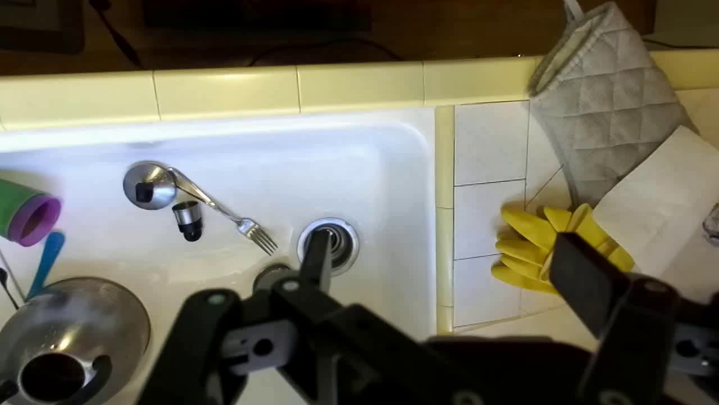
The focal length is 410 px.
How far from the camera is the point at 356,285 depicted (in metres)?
0.758

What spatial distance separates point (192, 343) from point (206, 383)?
1.3 centimetres

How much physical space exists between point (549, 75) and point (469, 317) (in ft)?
1.197

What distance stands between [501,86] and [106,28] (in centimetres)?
131.1

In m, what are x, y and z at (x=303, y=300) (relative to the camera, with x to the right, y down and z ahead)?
(-0.016, 0.026, 0.109)

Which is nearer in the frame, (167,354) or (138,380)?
(167,354)

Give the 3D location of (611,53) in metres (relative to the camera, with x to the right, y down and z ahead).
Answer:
(0.316, -0.190, 0.523)

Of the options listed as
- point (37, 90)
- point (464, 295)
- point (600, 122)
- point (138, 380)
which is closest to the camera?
point (37, 90)

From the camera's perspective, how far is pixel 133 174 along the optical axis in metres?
0.625

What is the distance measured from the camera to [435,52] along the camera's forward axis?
157.5 centimetres

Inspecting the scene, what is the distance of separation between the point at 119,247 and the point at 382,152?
1.473ft

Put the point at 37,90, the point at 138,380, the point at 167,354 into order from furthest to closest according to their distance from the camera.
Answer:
the point at 138,380 > the point at 37,90 > the point at 167,354

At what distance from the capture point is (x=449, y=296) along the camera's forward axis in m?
0.619

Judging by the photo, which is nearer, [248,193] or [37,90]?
[37,90]

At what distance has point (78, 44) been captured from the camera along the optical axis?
1.288 metres

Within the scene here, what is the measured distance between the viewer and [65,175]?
613 millimetres

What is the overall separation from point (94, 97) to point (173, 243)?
0.940 ft

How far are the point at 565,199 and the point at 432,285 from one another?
0.772 ft

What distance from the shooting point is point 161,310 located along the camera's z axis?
696 mm

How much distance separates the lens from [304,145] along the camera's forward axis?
67.4cm

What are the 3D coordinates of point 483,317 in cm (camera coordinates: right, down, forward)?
(18.9, 17.7, 64.1)

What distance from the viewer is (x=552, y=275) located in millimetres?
159

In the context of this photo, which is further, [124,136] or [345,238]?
[345,238]
